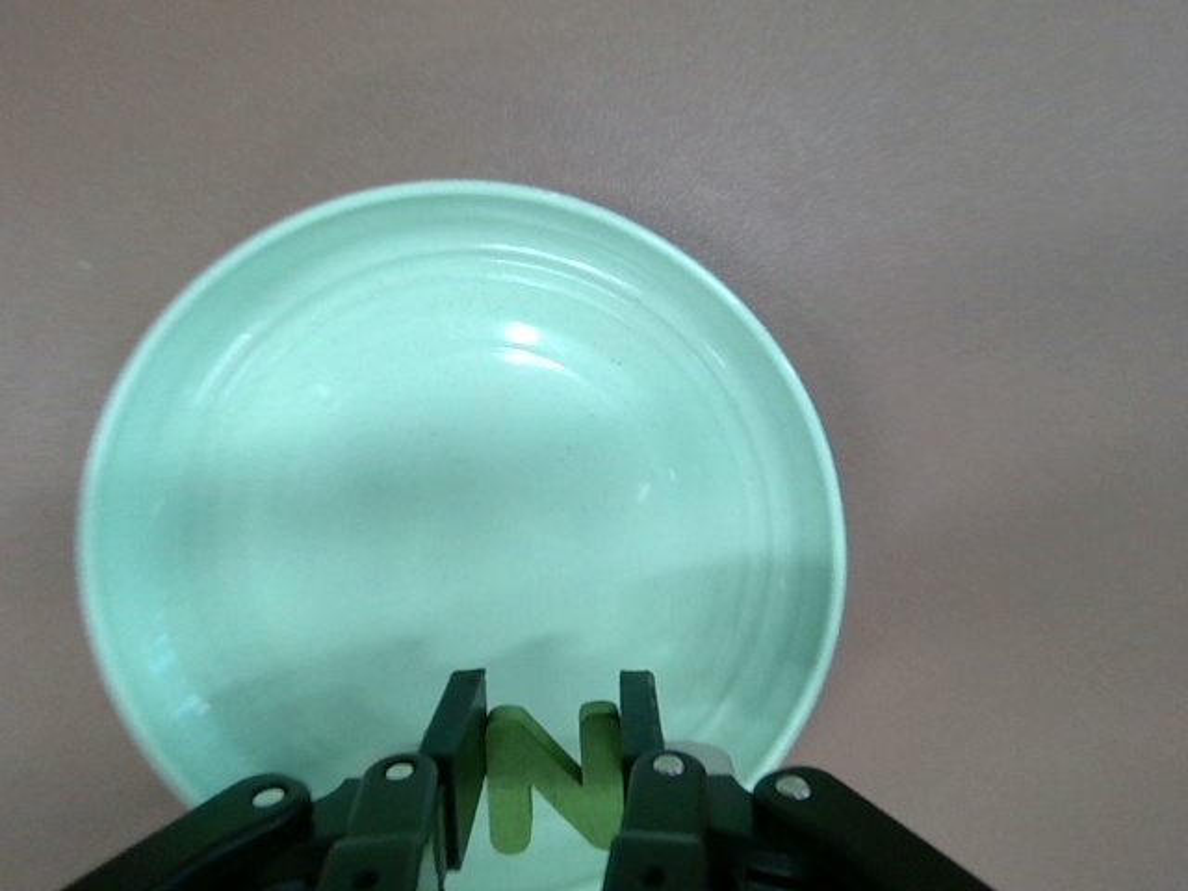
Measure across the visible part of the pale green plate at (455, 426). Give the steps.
Actual size ≈ 19.1 cm
Edges: (82, 500), (835, 472)
Size in pixels = √((835 - 82)² + (500 - 472)²) = 754 px
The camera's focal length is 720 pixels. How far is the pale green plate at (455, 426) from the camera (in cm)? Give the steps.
Depth = focal length · actual size / size in pixels = 720 · 19.1 / 754 = 18.2 cm
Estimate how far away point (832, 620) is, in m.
0.188
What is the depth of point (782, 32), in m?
0.193
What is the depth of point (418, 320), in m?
0.197
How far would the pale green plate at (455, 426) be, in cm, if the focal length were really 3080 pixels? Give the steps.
Depth = focal length · actual size / size in pixels = 3080 · 19.1 / 754 = 78.0 cm
